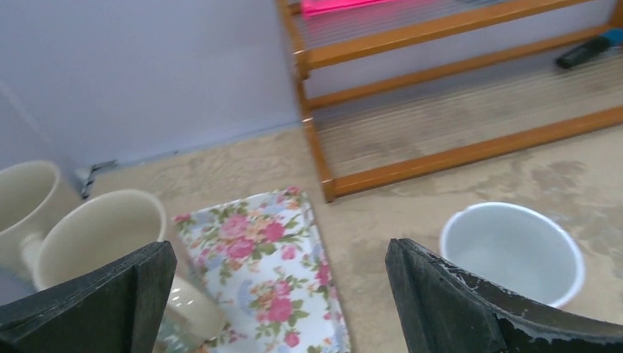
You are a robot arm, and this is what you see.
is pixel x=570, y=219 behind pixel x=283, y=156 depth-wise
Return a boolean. False
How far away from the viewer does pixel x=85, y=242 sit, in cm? 28.0 cm.
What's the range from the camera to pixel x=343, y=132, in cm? 50.8 cm.
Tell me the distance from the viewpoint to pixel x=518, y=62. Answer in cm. 55.7 cm.
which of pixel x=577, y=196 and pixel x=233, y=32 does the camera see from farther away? Pixel x=233, y=32.
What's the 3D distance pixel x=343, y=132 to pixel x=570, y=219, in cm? 27.4 cm.
